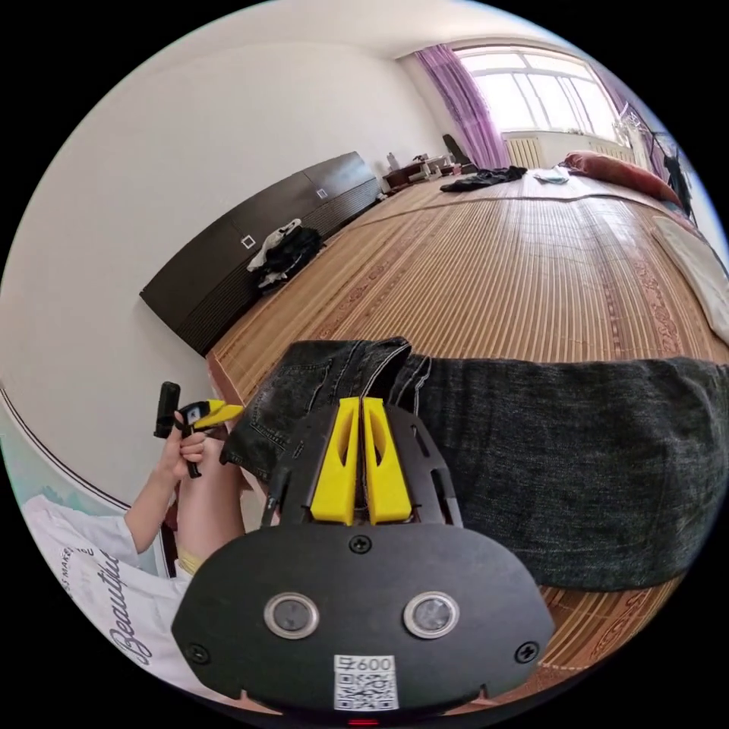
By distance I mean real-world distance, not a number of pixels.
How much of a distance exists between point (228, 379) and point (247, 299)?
0.97 metres

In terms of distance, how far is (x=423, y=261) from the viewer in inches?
22.06

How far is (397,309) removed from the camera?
1.583 ft

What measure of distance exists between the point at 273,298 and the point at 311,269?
0.26 metres

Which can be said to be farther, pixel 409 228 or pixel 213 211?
pixel 213 211

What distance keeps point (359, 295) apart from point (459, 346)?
1.205 feet

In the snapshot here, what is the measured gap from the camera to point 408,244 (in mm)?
674

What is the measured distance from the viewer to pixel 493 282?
0.39m

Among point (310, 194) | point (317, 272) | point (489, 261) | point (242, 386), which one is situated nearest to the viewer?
point (489, 261)

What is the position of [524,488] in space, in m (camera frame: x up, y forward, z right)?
(-0.120, 0.165, 0.164)

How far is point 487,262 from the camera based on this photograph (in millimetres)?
432

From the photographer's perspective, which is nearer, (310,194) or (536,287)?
(536,287)

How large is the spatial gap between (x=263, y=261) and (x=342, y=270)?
2.121ft

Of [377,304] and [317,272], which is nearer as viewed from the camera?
[377,304]

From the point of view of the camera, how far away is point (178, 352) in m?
1.26

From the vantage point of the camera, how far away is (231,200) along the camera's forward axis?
1.11 meters

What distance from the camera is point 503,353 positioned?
0.962 feet

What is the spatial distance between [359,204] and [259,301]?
1442 millimetres

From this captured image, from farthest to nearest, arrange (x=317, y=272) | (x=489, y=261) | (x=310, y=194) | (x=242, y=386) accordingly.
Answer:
(x=310, y=194)
(x=317, y=272)
(x=242, y=386)
(x=489, y=261)

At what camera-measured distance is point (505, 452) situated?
19.5 cm

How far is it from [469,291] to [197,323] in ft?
5.44

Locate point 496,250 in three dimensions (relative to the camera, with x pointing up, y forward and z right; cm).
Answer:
(31.5, 44.2, 34.0)

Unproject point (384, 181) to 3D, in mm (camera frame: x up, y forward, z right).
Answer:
(2180, 1868, 218)
